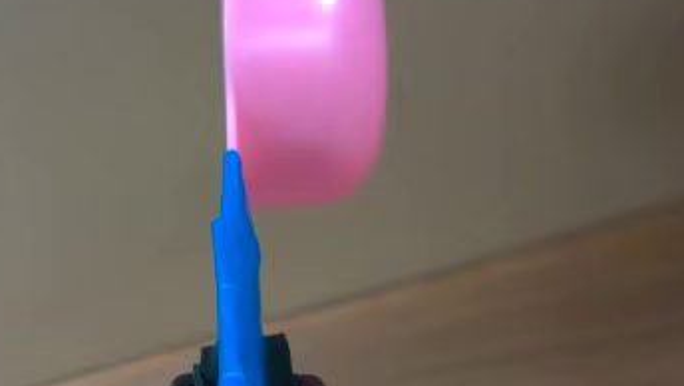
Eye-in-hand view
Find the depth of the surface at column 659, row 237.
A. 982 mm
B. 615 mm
B
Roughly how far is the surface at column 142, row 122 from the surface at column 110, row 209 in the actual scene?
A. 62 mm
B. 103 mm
B
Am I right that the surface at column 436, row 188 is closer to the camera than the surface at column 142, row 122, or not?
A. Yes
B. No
B
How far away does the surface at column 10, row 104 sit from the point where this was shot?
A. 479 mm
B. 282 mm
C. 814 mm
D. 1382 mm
A
